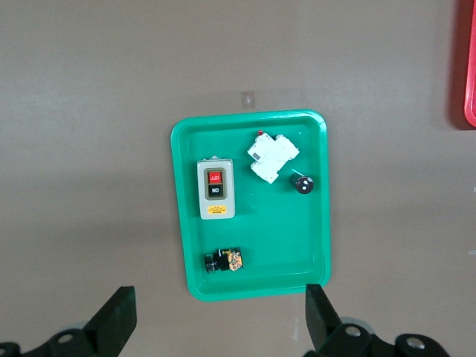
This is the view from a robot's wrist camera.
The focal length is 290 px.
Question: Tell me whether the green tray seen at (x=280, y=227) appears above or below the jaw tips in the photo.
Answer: Above.

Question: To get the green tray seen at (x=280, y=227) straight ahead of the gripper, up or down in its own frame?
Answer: down

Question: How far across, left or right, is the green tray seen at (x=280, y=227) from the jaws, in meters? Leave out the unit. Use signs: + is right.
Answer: +0.083

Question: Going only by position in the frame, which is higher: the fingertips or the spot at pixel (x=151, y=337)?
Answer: The fingertips.

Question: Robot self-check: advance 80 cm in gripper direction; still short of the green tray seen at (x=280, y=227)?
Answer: No.

